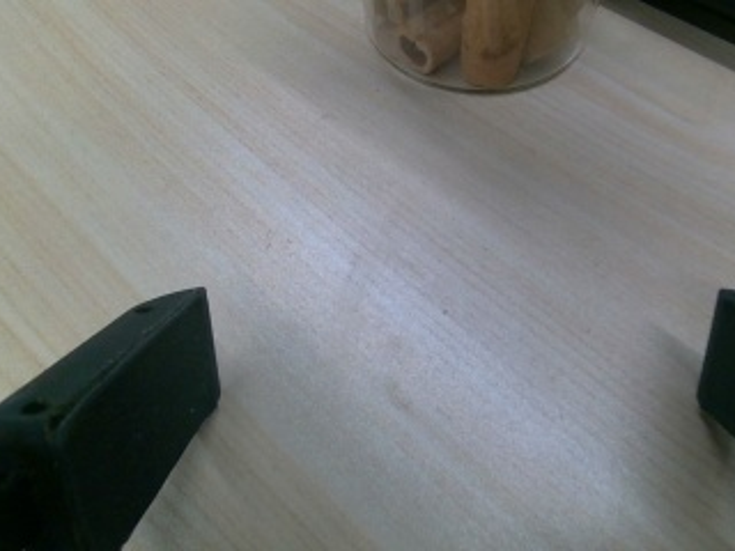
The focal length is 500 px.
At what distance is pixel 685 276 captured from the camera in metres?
0.102

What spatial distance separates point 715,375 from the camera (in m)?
0.076

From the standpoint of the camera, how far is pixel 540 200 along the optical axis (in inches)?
4.49

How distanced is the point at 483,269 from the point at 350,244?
0.099ft

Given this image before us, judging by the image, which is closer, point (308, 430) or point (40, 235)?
point (308, 430)

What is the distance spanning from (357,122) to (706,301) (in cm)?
9.2

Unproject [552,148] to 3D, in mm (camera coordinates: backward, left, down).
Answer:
(-121, -46, -32)

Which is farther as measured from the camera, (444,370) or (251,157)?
(251,157)

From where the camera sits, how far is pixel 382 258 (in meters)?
0.110

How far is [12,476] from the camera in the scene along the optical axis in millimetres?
54

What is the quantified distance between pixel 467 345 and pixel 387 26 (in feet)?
0.281

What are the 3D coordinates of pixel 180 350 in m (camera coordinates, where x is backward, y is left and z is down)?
(-0.074, 0.027, 0.011)

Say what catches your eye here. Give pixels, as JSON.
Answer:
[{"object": "glass jar", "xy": [476, 42]}]

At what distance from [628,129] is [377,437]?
9.8 centimetres

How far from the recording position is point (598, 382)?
0.308 ft

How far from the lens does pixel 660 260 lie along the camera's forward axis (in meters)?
0.105

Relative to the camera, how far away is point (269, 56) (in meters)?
0.143
